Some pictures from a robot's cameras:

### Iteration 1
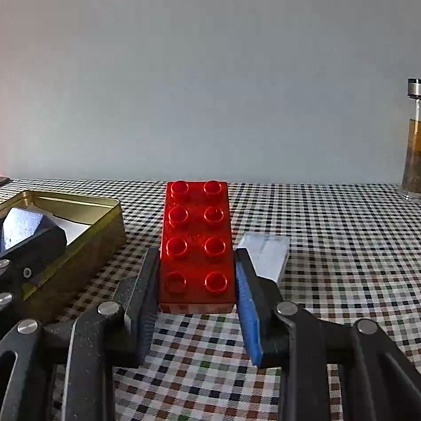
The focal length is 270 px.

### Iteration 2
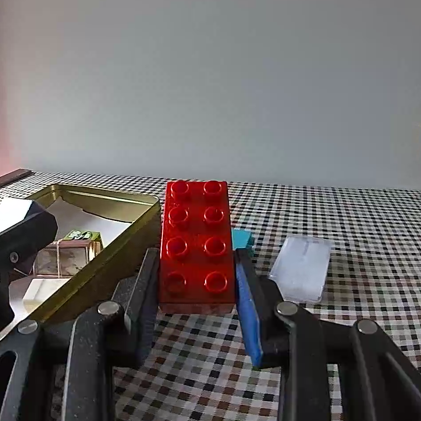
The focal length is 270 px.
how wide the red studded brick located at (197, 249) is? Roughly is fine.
0.03 meters
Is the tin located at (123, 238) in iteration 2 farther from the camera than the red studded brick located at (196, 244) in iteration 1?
yes
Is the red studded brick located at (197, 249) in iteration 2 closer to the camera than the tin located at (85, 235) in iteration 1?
yes
